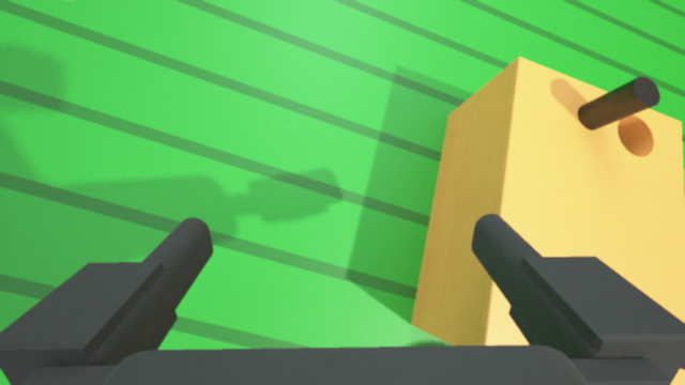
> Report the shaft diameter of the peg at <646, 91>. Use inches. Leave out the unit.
0.6
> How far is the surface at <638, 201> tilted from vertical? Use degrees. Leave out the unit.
90
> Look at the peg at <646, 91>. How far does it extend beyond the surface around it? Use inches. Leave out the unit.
1.1
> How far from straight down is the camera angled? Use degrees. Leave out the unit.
17
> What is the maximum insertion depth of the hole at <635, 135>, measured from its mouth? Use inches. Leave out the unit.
0.5
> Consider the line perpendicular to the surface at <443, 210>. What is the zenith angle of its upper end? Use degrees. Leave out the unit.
90
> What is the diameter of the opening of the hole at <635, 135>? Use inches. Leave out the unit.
1.0
